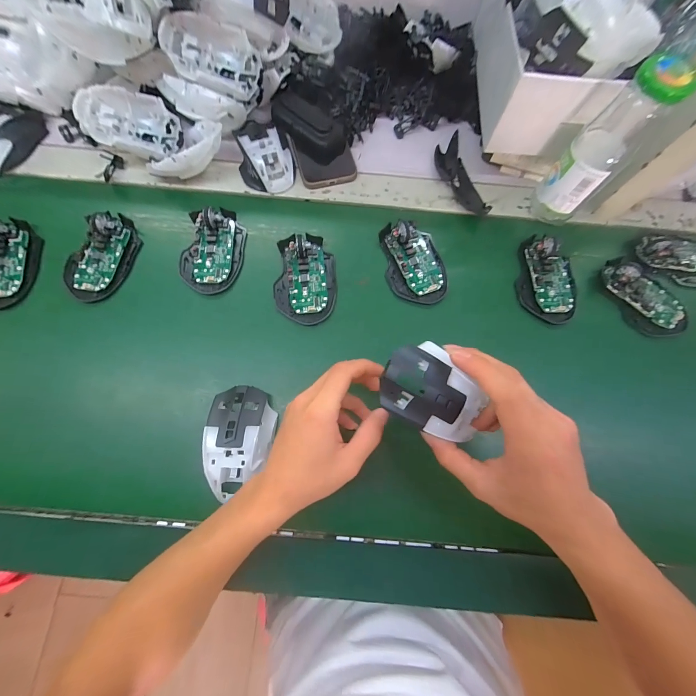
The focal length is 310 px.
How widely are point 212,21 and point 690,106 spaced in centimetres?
52.2

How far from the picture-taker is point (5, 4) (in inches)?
14.86

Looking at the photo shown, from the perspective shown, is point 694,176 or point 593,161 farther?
point 694,176

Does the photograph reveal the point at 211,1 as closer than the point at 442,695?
No

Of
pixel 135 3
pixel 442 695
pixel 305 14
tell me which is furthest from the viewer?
pixel 305 14

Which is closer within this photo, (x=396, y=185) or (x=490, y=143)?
(x=490, y=143)

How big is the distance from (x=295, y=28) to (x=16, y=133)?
15.95 inches

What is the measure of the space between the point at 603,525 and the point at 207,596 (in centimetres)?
31.0

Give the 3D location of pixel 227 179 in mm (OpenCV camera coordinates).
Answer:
(-167, -233, 424)

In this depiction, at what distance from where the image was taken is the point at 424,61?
17.07 inches

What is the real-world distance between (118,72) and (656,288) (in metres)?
0.738

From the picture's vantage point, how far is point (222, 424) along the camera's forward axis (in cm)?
30.0

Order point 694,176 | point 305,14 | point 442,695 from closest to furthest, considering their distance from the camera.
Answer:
point 442,695 → point 694,176 → point 305,14

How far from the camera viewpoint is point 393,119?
460mm

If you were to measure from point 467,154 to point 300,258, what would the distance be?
0.298 meters

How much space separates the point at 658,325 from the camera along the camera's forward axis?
1.234 feet

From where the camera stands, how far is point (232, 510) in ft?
0.808

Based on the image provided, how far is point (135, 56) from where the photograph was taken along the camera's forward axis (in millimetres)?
365

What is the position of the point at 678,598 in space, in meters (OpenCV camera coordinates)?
(0.253, 0.191, 0.234)

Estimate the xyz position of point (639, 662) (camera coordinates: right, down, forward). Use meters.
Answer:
(0.216, 0.233, 0.226)

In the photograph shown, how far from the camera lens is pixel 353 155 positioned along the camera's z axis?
0.440 meters

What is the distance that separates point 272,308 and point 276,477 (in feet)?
0.657

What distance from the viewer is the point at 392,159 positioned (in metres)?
0.439
